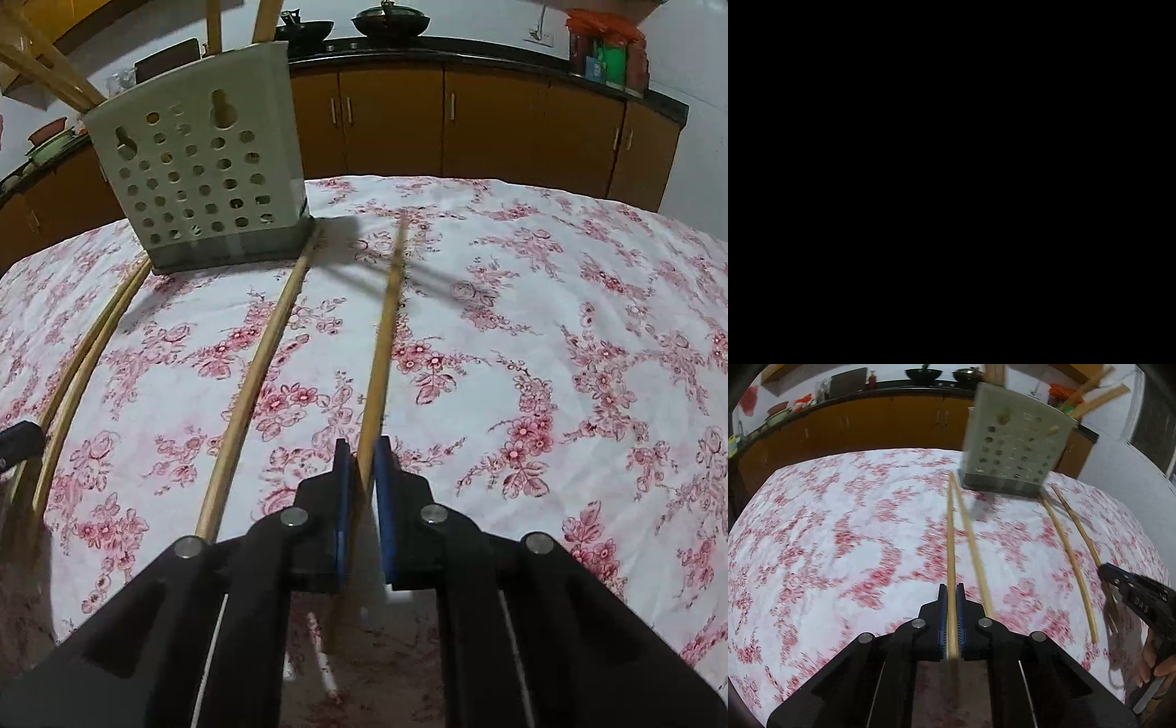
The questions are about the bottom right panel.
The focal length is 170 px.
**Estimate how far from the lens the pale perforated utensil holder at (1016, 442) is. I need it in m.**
Approximately 0.17 m

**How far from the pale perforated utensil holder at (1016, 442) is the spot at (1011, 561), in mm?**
Approximately 141 mm

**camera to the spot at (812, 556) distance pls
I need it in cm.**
Approximately 13 cm

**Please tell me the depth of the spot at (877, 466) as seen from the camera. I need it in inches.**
Approximately 9 in

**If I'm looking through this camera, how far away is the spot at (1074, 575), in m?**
Approximately 0.16 m

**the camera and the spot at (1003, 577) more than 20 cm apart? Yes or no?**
No

